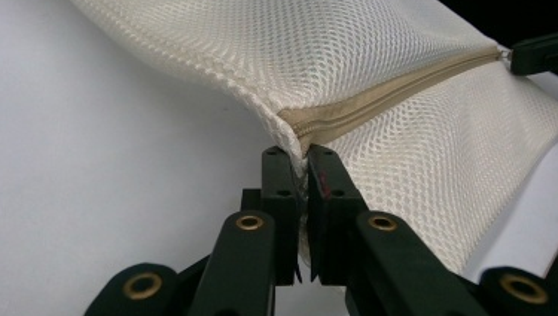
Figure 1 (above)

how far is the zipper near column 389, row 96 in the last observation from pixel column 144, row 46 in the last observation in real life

124 millimeters

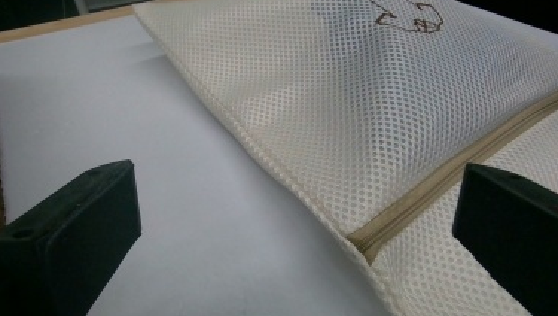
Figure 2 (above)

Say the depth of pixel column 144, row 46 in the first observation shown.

146 millimeters

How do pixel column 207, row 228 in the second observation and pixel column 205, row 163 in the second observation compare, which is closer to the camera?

Pixel column 207, row 228 in the second observation

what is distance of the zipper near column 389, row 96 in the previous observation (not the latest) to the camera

173 millimeters

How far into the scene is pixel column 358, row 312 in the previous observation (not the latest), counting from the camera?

71 millimeters

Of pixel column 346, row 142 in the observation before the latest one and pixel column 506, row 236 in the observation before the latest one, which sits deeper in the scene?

Pixel column 506, row 236 in the observation before the latest one

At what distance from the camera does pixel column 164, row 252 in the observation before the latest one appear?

139 millimeters

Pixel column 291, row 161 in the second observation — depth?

219 millimeters

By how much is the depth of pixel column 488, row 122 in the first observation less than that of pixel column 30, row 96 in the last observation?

48 millimeters

